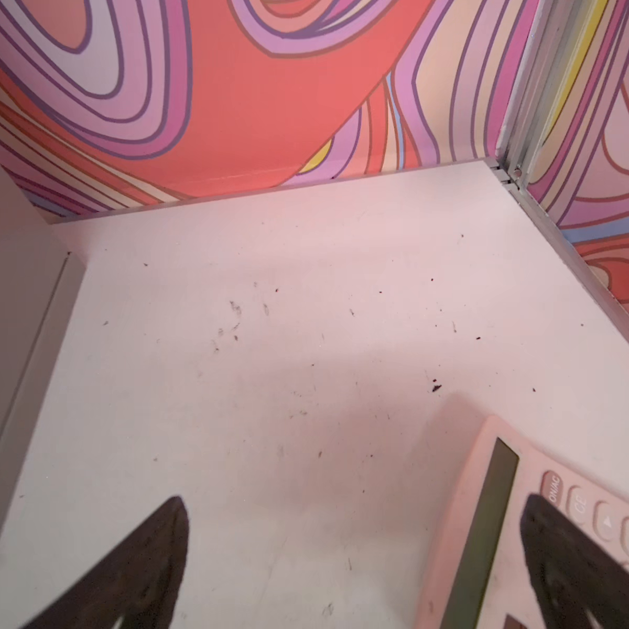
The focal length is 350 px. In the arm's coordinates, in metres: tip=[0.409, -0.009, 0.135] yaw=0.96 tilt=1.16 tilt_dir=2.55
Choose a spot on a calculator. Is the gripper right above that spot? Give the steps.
Calculator: pixel (479, 588)
Where the gripper would land: (351, 573)
Gap right in the image ~ 0.059 m
Gap up in the image ~ -0.010 m
Image right, in the arm's axes = (cos(yaw), sin(yaw)) = (cos(0.96), sin(0.96)) = (0.574, 0.819)
Image up, in the arm's axes = (-sin(yaw), cos(yaw)) = (-0.819, 0.574)
Move = gap right * image right + gap up * image up = 0.059 * (0.574, 0.819) + (-0.010) * (-0.819, 0.574) = (0.042, 0.043) m
New position = tip + move = (0.409, -0.009) + (0.042, 0.043) = (0.451, 0.034) m
Length of the move = sqrt(0.042**2 + 0.043**2) = 0.060 m
Lined up (within 0.02 m)? 0.060 >= 0.02, so no
